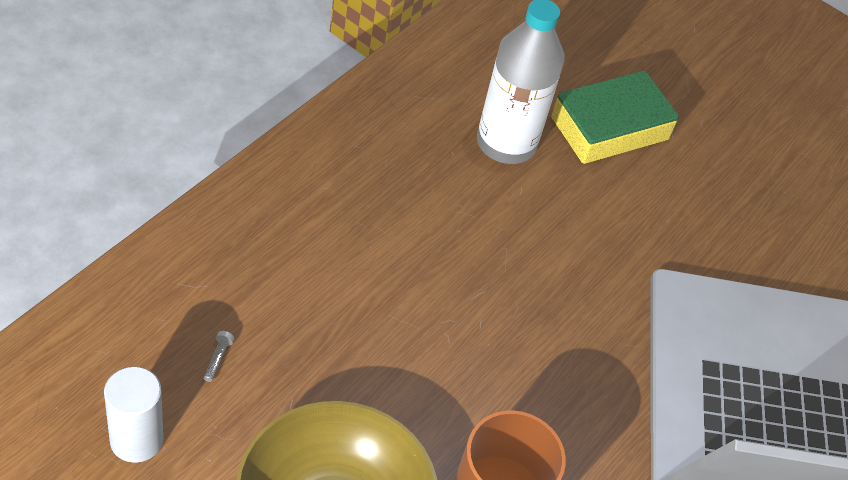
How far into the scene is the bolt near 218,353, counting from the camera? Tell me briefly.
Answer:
Roughly 112 centimetres from the viewpoint.
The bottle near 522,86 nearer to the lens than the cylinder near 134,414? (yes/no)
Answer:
no
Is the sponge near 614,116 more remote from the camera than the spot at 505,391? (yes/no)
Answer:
yes
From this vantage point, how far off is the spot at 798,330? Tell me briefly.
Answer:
Somewhere near 123 centimetres.
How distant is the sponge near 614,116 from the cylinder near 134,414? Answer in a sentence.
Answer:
They're about 60 centimetres apart.
